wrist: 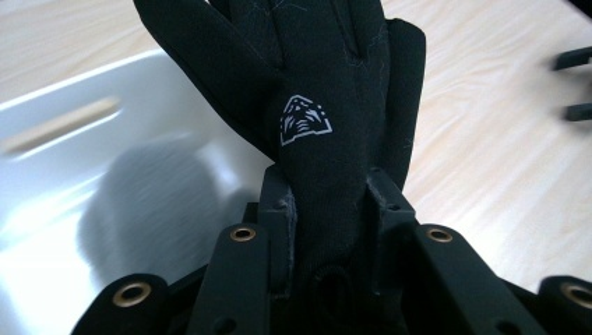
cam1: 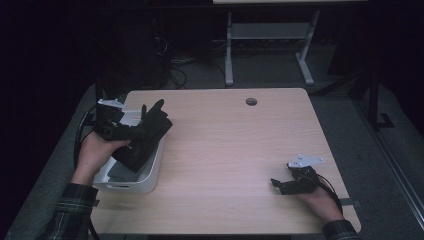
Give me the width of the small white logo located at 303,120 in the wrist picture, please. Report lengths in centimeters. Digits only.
1.4

